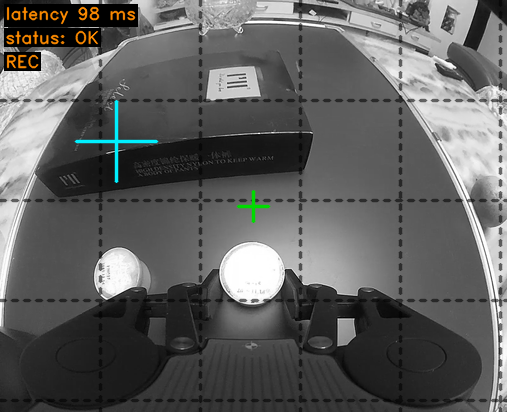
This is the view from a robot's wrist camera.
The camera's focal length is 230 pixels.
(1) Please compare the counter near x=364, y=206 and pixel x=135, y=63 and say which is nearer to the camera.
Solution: In this photo, of the counter near x=364, y=206 and pixel x=135, y=63, the one closer to the camera is the counter near x=364, y=206.
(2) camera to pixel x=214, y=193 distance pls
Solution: The range from the camera to pixel x=214, y=193 is 20.5 centimeters.
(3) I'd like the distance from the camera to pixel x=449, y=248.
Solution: From where the picture was taken, pixel x=449, y=248 is about 17.6 centimeters away.
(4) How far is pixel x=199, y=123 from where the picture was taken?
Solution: The camera's distance to pixel x=199, y=123 comes out to 17.8 centimeters.
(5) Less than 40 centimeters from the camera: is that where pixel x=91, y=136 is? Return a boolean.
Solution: True
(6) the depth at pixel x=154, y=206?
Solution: The camera sees pixel x=154, y=206 at a depth of 19.9 centimeters.
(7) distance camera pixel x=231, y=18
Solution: Looking through the camera, pixel x=231, y=18 is about 35.0 centimeters away.
